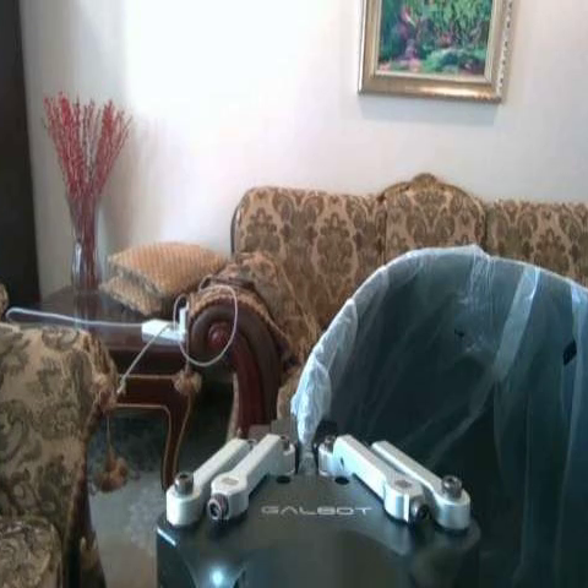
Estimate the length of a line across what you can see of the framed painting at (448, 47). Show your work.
Actual size ~ 79.7 cm
Edge pixels: (363, 43), (507, 51)
Size in the image = sqrt((507 - 363)**2 + (51 - 43)**2) = 144 px
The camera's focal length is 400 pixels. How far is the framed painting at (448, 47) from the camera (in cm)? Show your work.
Distance = focal length * actual size / size in the image = 400 * 79.7 / 144 = 221.4 cm
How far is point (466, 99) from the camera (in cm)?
222.6
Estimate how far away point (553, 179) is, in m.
2.305
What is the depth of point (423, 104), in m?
2.239
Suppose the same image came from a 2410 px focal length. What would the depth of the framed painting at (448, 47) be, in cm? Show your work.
Distance = focal length * actual size / size in the image = 2410 * 79.7 / 144 = 1333.9 cm
